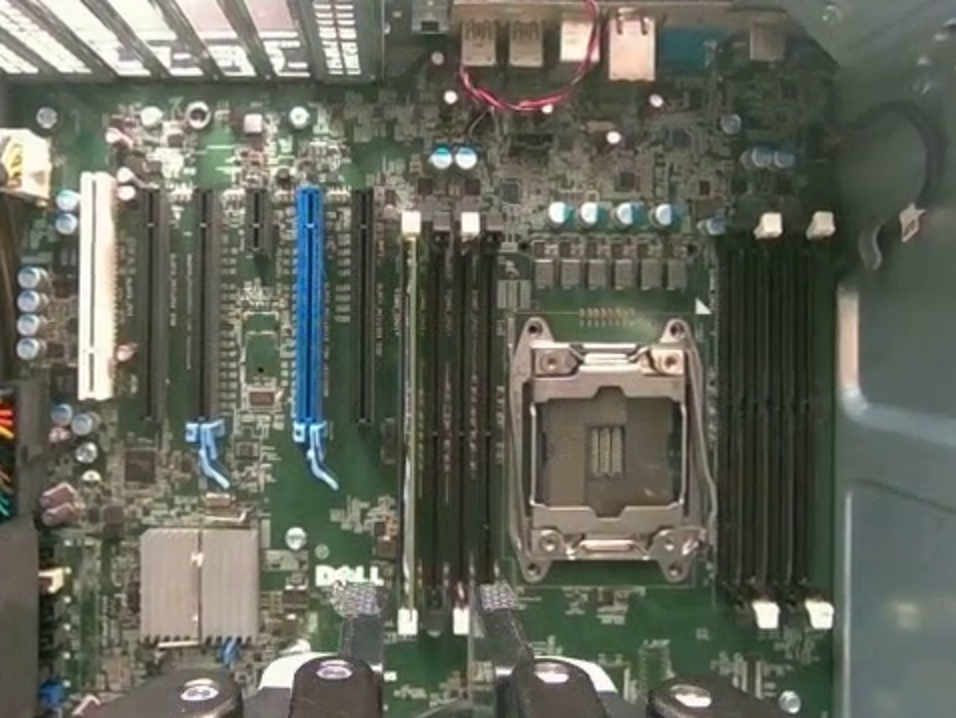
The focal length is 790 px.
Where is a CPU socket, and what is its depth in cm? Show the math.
Position in the image: (611, 467)
Edge pixels: (611, 343), (611, 561)
Span in the image = 561 − 343 = 218 px
True span ≈ 8.6 cm
Depth = focal length × true span / span in the image = 790 × 8.6 / 218 = 31.2 cm
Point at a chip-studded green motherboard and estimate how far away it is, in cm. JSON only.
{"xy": [605, 195], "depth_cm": 31.5}
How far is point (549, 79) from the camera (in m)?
0.311
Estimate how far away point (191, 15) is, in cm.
24.8
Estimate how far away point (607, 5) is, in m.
0.283
